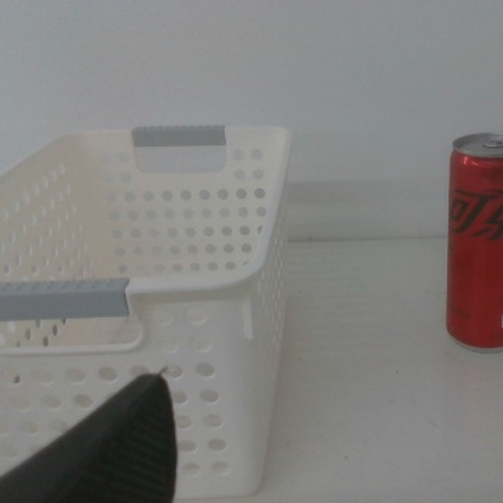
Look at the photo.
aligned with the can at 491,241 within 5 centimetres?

no

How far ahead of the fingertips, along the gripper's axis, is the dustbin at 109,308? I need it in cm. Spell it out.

fourteen centimetres

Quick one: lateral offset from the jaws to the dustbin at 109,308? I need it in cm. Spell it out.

left by ten centimetres

